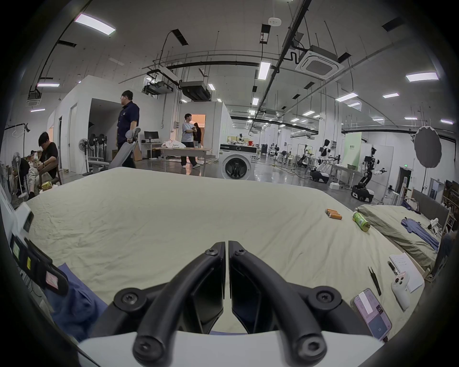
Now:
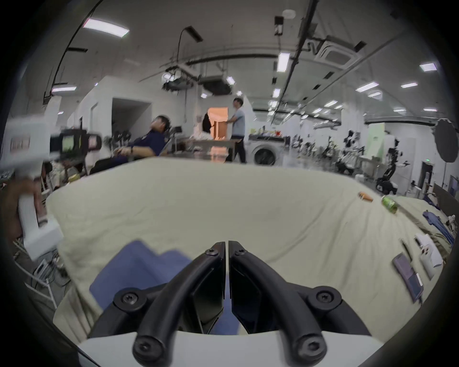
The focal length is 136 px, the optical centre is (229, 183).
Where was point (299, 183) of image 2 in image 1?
[259, 201]
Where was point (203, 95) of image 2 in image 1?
[182, 101]
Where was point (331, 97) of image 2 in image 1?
[309, 107]
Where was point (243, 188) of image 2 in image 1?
[194, 209]
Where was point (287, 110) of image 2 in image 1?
[266, 118]
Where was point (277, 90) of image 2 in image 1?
[257, 98]
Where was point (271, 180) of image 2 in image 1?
[229, 197]
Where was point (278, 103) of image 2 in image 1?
[256, 111]
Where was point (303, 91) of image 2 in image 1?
[282, 100]
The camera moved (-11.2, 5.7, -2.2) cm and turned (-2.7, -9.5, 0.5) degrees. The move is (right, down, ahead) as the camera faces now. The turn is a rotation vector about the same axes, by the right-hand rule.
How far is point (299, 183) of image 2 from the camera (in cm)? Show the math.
Same point in image 1: (259, 201)
Lens distortion: too large to triangulate
Estimated depth ≈ 67.3 cm
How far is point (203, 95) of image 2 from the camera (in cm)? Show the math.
Same point in image 1: (182, 101)
Lens distortion: too large to triangulate
Estimated depth ≈ 642.7 cm
